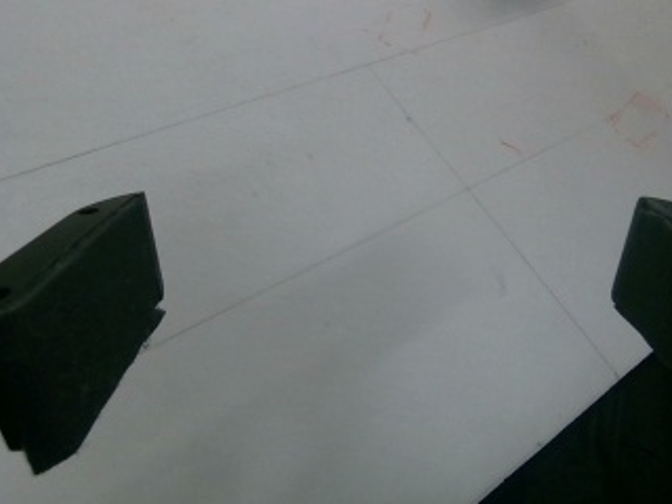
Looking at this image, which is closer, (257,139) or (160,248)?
(160,248)

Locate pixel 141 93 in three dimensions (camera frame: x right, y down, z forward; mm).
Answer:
(-92, -76, 222)

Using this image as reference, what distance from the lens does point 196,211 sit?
19.6 centimetres

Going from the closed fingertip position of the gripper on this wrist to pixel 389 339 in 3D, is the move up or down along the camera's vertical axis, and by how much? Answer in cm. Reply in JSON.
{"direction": "down", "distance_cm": 3.9}

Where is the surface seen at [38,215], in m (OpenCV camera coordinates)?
(-0.117, -0.015, 0.186)

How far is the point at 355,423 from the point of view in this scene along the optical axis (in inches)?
6.51

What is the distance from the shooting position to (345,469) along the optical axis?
0.158m

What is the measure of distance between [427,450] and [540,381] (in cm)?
5.7

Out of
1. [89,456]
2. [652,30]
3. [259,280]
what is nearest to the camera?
[89,456]

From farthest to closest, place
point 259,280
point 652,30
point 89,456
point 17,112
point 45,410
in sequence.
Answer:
point 652,30, point 17,112, point 259,280, point 89,456, point 45,410

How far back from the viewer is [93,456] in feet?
0.491

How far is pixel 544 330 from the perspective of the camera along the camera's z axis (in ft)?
0.635

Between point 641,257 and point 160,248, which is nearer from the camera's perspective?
point 641,257

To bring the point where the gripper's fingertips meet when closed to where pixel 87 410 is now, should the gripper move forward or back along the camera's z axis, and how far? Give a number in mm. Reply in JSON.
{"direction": "back", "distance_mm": 39}

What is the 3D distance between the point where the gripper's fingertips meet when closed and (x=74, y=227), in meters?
0.061

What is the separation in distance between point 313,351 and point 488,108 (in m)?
0.169

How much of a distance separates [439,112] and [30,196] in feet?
0.639

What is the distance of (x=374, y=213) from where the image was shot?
209 mm

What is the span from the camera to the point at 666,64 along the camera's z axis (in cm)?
29.7

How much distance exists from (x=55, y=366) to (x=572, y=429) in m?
0.182

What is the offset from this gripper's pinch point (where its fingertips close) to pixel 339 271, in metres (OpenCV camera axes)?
(-0.009, 0.013, 0.086)

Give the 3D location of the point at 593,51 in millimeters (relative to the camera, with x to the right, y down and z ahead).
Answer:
(169, -132, 289)

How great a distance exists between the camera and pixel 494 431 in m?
0.171

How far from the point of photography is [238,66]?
0.238 meters

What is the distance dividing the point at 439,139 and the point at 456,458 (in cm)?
15.2

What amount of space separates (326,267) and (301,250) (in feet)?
0.042

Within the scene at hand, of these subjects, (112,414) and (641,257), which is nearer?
(641,257)
